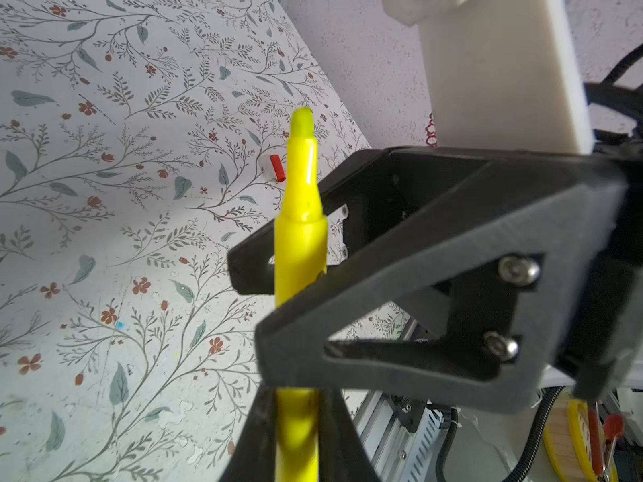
* **Euclidean distance the surface at (185, 408) to the surface at (378, 450) (centimeters):** 26.0
* **Euclidean distance the surface at (45, 458) to the surface at (72, 399) (centimeters):** 3.6
* **Euclidean distance the surface at (314, 143) to the surface at (219, 107) (centimeters):** 40.1
* **excess range of the surface at (378, 450) relative to the surface at (185, 408) (centimeters):** 11.7
* **nearest to cam (the surface at (219, 107)|the surface at (314, 143)):** surface at (314, 143)
* **depth at the surface at (100, 213) (centimeters):** 25.8
* **range to the surface at (72, 399) (centimeters):** 20.4
